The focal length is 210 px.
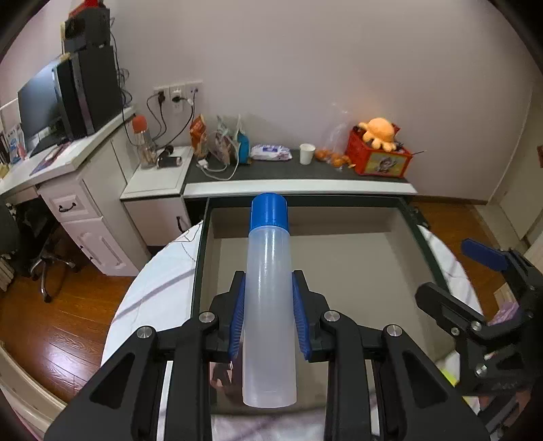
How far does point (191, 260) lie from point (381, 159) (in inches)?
39.61

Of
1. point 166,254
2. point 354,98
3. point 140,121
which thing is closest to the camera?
point 166,254

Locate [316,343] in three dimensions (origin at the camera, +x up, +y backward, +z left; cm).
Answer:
(-4.4, -6.6, -1.8)

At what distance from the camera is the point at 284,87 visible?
82.6 centimetres

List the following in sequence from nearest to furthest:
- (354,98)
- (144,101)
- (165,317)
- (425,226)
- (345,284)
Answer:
1. (165,317)
2. (345,284)
3. (144,101)
4. (354,98)
5. (425,226)

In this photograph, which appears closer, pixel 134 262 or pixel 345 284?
pixel 345 284

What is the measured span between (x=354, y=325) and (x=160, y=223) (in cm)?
96.1

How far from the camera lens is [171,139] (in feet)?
3.112

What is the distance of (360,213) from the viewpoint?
0.915 feet

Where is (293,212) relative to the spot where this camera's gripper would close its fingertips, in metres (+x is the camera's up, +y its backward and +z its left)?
(0.049, -0.138, -0.035)

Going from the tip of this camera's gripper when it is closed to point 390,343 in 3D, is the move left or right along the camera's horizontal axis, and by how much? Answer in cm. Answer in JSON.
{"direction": "right", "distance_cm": 4.5}

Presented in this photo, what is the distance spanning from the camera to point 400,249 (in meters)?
0.265

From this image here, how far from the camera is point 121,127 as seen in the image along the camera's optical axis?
69.4 centimetres

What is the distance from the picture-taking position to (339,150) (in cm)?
100.3

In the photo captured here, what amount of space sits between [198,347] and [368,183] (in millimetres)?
1037

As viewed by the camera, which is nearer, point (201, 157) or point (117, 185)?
point (117, 185)

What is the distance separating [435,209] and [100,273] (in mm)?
2614

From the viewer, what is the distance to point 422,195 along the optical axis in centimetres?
144.3

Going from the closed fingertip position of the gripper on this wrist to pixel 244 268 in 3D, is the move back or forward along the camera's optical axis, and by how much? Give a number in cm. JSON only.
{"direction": "forward", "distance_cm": 11.4}

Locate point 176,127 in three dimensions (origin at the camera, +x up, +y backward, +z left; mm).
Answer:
(482, -903, 453)

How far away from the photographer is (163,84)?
73.9 cm

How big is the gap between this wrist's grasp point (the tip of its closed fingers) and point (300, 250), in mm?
143

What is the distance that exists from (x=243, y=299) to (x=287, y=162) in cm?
95.4

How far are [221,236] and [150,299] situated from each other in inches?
4.86

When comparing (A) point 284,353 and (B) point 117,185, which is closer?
(A) point 284,353

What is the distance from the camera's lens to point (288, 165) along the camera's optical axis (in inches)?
38.20

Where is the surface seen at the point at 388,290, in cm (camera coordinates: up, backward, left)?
(-8.7, -22.7, -15.7)
